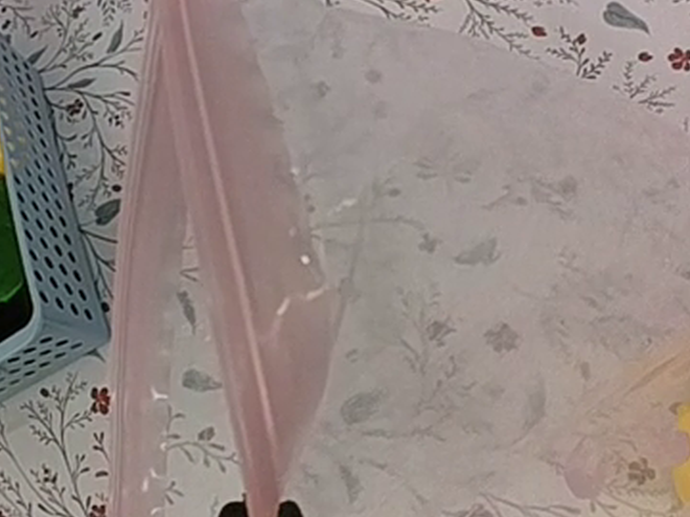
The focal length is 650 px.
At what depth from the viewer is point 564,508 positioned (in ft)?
1.023

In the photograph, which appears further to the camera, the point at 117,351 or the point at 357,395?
the point at 117,351

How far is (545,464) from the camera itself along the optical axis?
12.63 inches

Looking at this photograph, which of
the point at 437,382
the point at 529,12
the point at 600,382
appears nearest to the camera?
the point at 600,382

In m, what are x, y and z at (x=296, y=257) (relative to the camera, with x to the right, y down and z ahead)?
(-0.029, -0.001, 0.390)

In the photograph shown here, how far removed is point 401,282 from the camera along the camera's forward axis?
1.214ft

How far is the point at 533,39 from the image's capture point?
0.385 metres

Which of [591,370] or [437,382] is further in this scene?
[437,382]

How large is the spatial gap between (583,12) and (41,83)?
0.433m

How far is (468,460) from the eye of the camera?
1.092 ft

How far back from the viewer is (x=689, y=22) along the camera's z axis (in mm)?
356

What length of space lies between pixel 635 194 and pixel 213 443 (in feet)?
0.923

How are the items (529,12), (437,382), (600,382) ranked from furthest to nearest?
(529,12)
(437,382)
(600,382)

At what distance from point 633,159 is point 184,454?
314 mm

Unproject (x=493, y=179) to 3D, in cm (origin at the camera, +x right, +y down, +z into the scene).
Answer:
(8.6, -4.4, 37.0)

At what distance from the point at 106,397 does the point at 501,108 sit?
1.017 ft

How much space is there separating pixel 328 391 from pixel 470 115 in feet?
0.597

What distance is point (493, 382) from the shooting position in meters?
0.341

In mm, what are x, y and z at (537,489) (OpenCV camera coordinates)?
(102, 120, 319)

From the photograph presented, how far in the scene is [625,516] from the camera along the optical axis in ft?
0.988

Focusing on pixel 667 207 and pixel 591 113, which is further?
pixel 591 113

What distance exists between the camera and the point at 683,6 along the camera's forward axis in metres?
0.360

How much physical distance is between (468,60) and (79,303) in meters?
0.292
